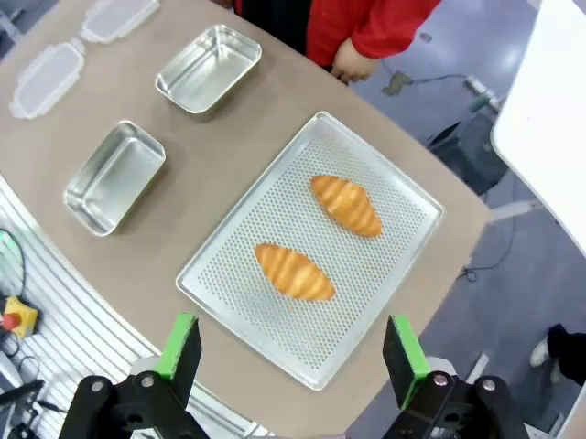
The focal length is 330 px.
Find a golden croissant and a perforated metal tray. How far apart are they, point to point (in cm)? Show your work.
Golden croissant: at (289, 270), depth ≈ 50.4 cm
Perforated metal tray: at (308, 337), depth ≈ 53.7 cm
Offset in the image plane ≈ 12.5 cm
Depth offset = 53.7 - 50.4 = 3.3 cm
Distance = √(offset in the image plane² + depth offset²) = √(12.5² + 3.3²) = 12.9 cm
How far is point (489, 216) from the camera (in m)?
0.612
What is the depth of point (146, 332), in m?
0.510
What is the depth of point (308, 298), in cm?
51.7
